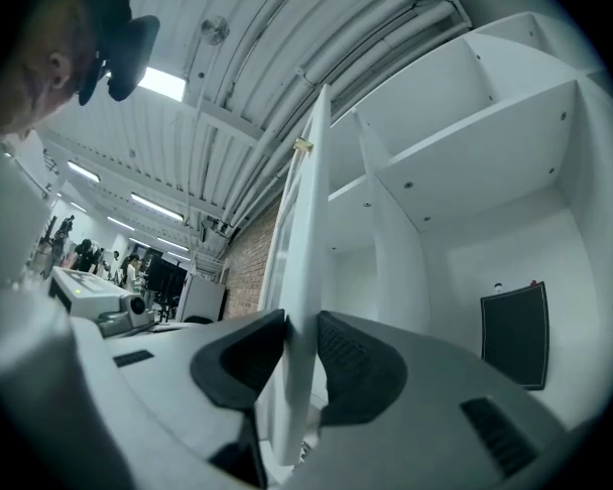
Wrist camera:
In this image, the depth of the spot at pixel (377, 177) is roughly 21.5 cm.
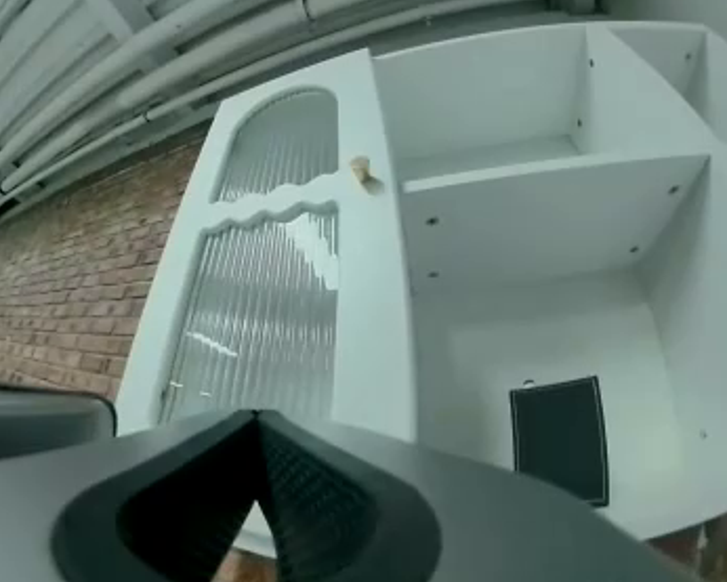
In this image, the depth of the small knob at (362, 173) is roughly 31.2 cm.
